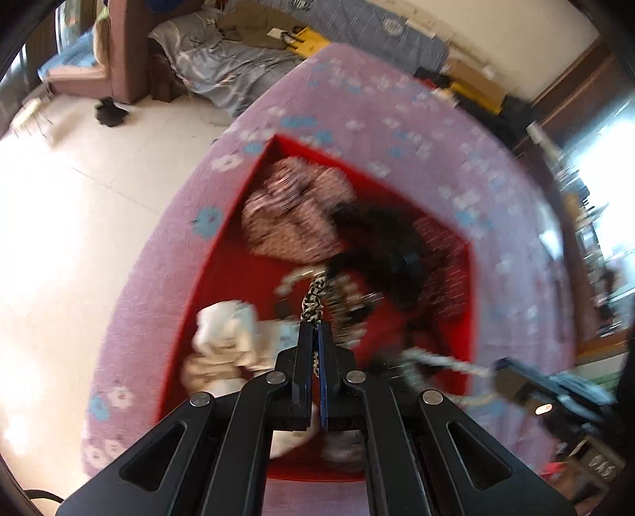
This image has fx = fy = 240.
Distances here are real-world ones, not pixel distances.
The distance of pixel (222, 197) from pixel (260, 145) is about 7.2 centimetres.
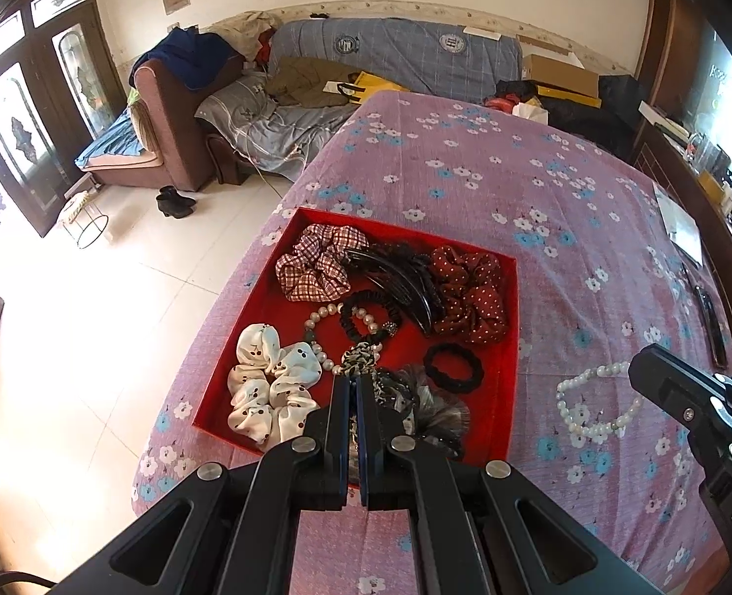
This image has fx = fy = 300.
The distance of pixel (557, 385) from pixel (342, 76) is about 165.2 centimetres.
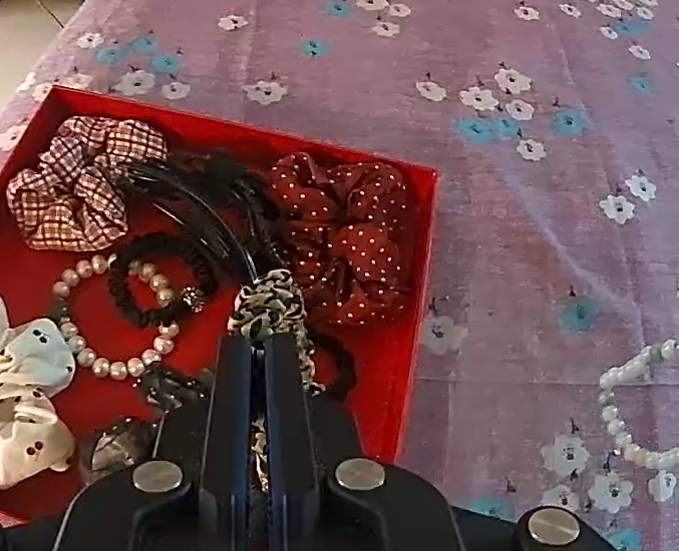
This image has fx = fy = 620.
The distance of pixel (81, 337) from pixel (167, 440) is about 22.6 centimetres.
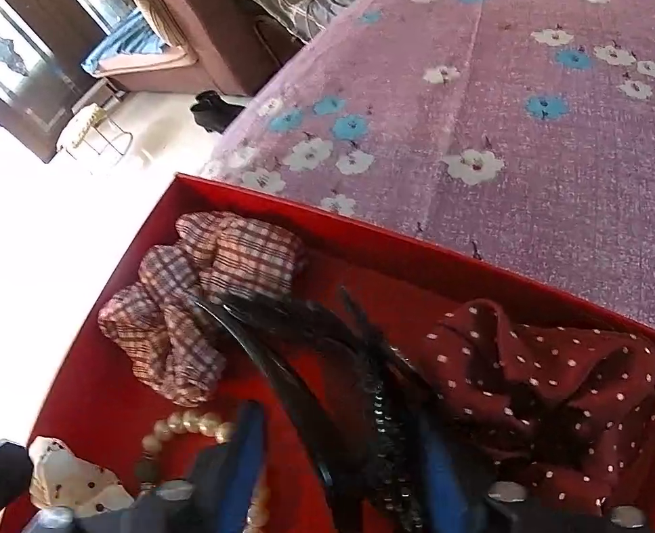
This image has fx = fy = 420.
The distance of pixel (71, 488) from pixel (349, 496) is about 12.5 centimetres.
